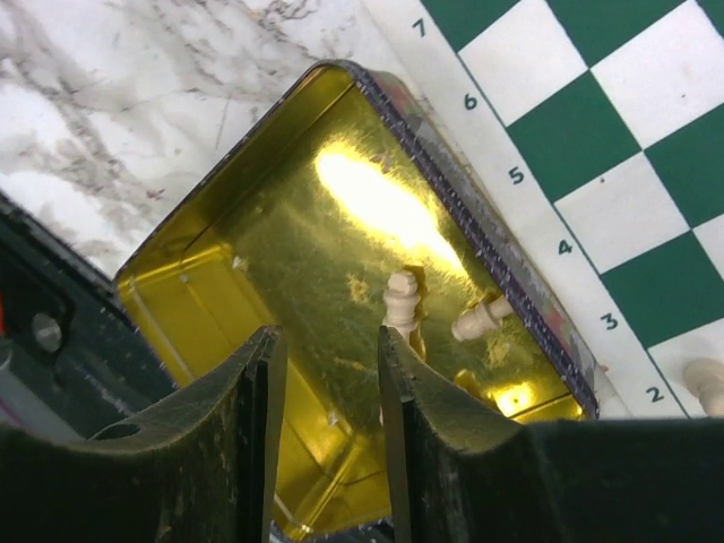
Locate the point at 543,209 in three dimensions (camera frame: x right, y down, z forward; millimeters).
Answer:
(76, -26, 207)

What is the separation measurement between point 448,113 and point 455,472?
19.0 centimetres

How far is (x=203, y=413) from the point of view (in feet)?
0.266

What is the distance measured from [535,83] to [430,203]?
6.4cm

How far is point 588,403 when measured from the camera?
17.4cm

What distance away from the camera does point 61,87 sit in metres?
0.297

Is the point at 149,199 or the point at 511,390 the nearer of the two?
the point at 511,390

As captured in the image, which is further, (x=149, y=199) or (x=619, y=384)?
(x=149, y=199)

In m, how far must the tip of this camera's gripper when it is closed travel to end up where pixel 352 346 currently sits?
0.113

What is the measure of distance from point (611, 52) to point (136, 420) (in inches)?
7.78

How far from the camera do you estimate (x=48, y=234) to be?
1.115ft

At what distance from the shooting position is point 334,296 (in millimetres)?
256

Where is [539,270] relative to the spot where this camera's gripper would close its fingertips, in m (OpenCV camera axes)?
(0.086, -0.020, 0.066)

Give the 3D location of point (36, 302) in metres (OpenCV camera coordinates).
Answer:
(-0.243, 0.023, 0.357)

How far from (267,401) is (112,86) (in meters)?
0.249

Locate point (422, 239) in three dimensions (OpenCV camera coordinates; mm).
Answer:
(28, -15, 229)

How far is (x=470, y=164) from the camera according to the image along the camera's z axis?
21.4 cm

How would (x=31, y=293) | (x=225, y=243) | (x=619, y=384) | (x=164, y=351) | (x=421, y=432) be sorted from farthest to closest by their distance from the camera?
(x=31, y=293), (x=225, y=243), (x=164, y=351), (x=619, y=384), (x=421, y=432)

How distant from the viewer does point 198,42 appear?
25.1cm

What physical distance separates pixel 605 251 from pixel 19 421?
1.542ft

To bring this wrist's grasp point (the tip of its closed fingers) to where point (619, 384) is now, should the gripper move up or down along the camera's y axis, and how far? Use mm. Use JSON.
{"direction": "down", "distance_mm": 29}

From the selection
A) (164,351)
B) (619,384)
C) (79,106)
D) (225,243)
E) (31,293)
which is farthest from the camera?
(31,293)

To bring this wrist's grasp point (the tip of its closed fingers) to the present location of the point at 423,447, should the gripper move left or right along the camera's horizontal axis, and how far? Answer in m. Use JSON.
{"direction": "right", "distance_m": 0.018}

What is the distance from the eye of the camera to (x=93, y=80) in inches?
11.23

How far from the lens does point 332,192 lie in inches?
9.46

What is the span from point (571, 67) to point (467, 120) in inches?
1.70

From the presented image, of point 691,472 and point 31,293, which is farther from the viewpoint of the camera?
point 31,293
